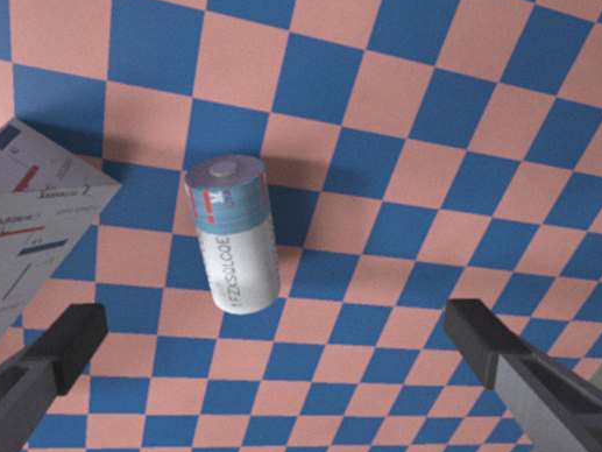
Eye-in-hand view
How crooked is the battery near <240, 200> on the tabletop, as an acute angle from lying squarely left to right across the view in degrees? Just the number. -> 85
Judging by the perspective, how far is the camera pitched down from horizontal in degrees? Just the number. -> 56
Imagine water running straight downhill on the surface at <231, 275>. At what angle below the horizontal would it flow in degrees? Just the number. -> 19
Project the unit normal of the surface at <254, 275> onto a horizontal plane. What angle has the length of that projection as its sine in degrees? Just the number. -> 16
